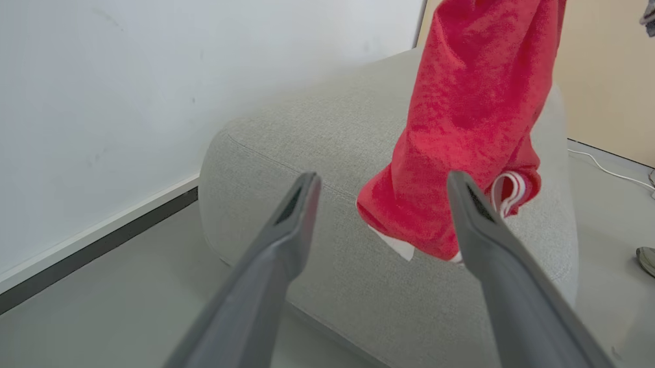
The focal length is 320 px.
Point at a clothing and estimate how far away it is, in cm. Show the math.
Position in the image: (486, 70)
Edge pixels: (423, 51), (544, 100)
Size in pixels = √((544 − 423)² + (100 − 51)²) = 131 px
Physical size ≈ 8.2 cm
Distance from the camera = focal length × physical size / size in pixels = 320 × 8.2 / 131 = 20.0 cm
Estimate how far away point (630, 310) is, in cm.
71.5
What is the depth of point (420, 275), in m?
0.360
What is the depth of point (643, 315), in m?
0.705
